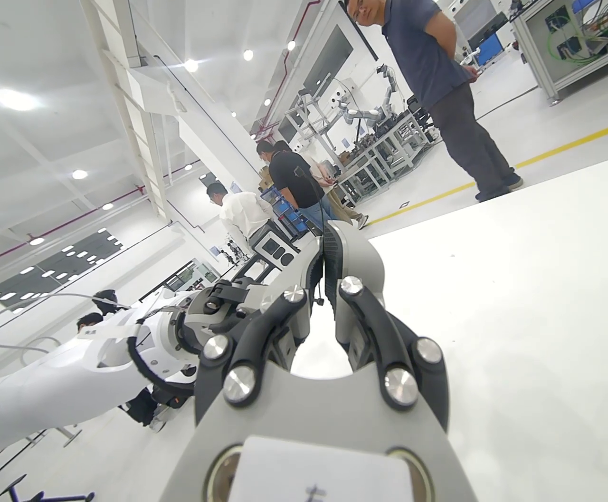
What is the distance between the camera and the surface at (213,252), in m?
6.429
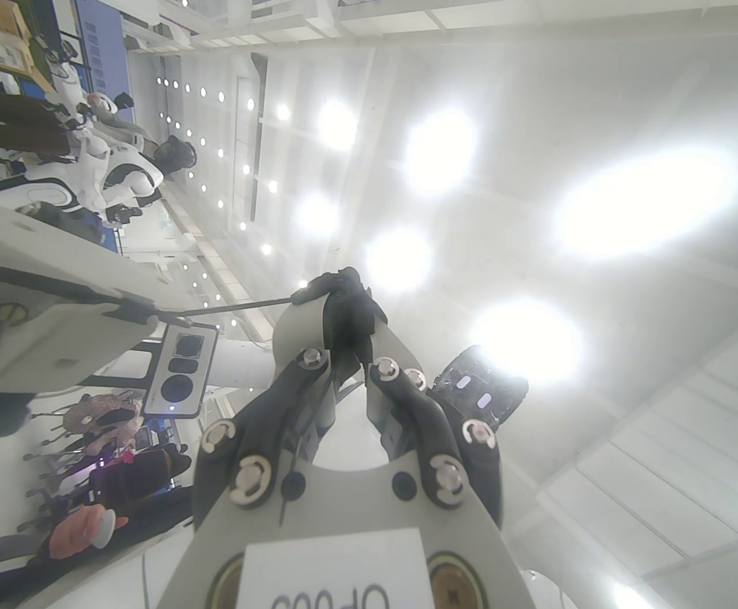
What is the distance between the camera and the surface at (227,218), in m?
6.485
